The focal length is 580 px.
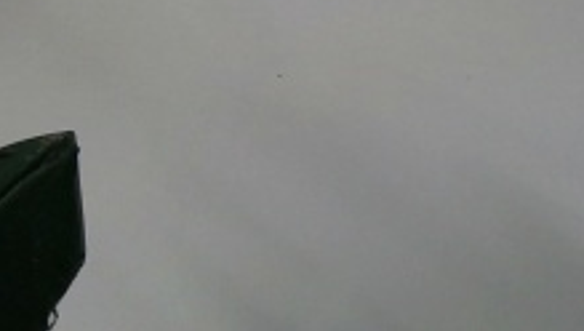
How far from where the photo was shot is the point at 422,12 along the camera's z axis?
228 mm

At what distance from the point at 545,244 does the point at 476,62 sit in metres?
0.074

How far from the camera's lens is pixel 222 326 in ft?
0.547

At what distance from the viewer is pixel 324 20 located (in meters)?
0.234

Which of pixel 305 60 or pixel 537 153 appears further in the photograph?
pixel 305 60

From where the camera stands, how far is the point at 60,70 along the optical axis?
0.239 metres

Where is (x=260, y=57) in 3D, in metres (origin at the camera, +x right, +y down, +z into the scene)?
(-0.012, -0.043, 0.227)

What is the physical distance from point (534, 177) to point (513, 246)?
0.083 feet

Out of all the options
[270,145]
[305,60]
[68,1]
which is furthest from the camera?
[68,1]

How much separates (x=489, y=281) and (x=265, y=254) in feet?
0.210

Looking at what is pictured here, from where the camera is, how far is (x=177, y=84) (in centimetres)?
22.4

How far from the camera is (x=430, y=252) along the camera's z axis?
0.555 feet

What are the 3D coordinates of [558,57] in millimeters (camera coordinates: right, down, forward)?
(96, -39, 203)

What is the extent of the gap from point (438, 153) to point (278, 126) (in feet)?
0.183

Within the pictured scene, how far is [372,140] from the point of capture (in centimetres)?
19.5

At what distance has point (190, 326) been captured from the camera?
16.8cm

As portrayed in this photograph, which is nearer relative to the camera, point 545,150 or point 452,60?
point 545,150

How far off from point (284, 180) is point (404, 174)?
0.127 ft

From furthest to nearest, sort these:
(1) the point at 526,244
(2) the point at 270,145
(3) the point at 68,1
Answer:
(3) the point at 68,1, (2) the point at 270,145, (1) the point at 526,244

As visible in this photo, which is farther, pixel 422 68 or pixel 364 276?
pixel 422 68

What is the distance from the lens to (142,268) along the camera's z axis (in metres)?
0.181

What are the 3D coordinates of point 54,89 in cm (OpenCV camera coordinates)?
(-9.5, -3.1, 23.3)

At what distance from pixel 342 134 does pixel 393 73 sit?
0.033 meters
